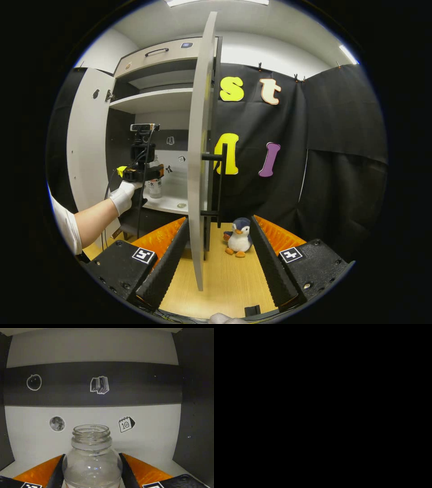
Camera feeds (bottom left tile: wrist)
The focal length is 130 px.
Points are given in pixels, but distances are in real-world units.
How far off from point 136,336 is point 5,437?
1.569 feet

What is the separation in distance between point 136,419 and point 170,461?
0.679 ft

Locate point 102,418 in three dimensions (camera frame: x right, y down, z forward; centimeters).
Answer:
(-0.9, 2.7, 29.8)

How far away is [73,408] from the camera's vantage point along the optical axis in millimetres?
289

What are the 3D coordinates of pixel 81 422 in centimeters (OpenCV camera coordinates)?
(-5.9, 4.1, 29.5)

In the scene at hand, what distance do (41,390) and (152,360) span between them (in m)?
0.29

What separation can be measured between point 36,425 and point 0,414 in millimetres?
111

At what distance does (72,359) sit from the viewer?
27.1 cm

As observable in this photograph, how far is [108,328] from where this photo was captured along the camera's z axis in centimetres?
26.5

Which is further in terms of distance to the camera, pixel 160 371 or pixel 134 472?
pixel 160 371

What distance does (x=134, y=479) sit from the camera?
0.303ft

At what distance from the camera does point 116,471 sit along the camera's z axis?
112mm

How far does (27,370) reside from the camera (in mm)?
263

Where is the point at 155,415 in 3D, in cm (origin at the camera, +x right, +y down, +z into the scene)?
(12.5, 2.5, 30.9)

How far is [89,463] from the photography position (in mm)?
105

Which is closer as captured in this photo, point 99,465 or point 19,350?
point 99,465

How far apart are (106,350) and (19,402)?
0.884 feet

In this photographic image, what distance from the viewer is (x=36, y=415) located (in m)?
0.28

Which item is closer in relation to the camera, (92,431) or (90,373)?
(92,431)

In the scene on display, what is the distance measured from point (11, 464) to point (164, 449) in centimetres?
45.7

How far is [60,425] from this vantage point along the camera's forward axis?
0.29m
